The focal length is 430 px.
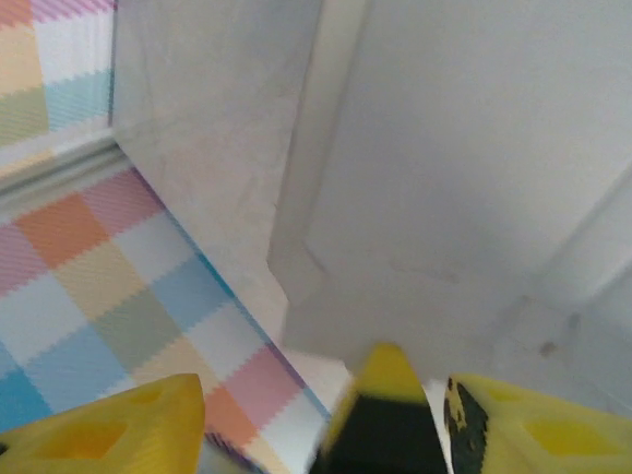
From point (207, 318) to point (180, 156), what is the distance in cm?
24.9

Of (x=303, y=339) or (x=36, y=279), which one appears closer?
(x=303, y=339)

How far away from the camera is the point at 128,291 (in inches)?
23.57

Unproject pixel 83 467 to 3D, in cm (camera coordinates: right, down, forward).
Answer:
(-3.2, 3.2, 5.9)

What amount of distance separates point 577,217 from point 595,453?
0.648 ft

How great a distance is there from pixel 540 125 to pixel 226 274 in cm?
45.0

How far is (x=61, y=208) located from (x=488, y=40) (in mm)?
595

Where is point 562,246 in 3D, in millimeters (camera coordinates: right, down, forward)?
(140, 5, 243)

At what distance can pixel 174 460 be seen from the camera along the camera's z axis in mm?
78

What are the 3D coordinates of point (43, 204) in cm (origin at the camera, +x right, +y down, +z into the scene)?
(-38.0, -4.5, 59.2)

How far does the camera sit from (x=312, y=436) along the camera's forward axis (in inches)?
24.81

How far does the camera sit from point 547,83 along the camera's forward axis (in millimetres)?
206

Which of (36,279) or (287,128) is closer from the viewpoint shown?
(287,128)

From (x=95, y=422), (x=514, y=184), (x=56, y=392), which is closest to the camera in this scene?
(x=95, y=422)

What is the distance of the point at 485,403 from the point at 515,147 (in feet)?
0.632

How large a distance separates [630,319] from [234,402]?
1.642 ft

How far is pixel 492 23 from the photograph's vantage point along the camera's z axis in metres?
0.208

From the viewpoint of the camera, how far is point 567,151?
21.5 centimetres

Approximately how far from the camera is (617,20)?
17.6 cm

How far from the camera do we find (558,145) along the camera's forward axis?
0.217 m

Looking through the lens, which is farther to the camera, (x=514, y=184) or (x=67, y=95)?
(x=67, y=95)

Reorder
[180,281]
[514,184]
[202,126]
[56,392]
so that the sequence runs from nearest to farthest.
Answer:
1. [514,184]
2. [202,126]
3. [56,392]
4. [180,281]

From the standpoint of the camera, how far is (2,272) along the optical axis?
0.542m
